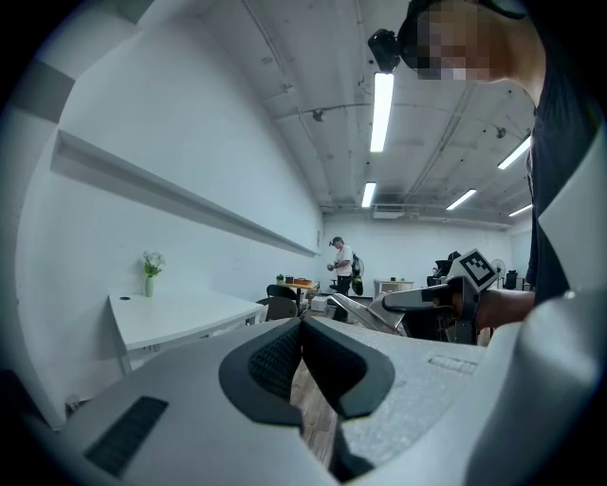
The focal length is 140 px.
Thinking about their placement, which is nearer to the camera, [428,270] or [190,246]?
[190,246]

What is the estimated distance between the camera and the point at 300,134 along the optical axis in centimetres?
219.6

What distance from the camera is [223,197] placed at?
1142mm

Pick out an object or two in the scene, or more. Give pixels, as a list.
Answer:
- table (171,318)

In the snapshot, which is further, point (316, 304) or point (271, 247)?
point (316, 304)

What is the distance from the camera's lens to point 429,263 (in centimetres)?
399.4

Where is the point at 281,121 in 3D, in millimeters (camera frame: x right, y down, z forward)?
(-343, -1910, 1795)

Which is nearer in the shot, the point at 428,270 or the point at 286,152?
the point at 286,152

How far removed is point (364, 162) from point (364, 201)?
44.26 inches

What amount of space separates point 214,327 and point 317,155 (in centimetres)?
300.5

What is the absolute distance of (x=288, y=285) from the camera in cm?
241.8

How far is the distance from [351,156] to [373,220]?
275.1 centimetres

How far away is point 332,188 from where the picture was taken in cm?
405.3

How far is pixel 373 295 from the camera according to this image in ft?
14.26

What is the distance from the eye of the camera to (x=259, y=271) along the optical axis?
1.95 metres

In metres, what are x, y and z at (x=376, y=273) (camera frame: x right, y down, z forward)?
(2.448, 0.990, 4.479)

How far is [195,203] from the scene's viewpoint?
1.04m

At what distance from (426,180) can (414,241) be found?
2.11 meters
